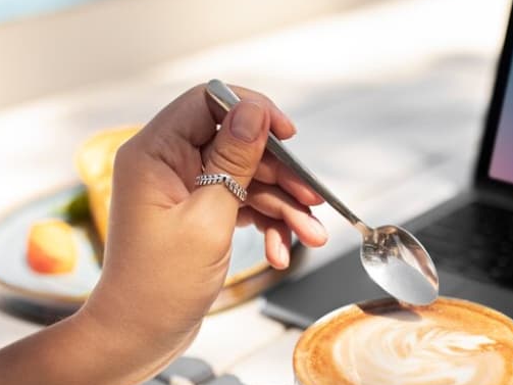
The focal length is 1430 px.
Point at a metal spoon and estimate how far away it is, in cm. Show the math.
Position in the image: (378, 243)
Edge pixels: (209, 83), (433, 299)
Size in the image = sqrt((433 - 209)^2 + (299 - 83)^2) = 311 px
Real size: about 15.7 cm
Depth = focal length * real size / size in the image = 1430 * 15.7 / 311 = 72.2 cm
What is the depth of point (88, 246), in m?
0.848
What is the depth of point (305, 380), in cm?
60.4
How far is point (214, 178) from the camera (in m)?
0.649
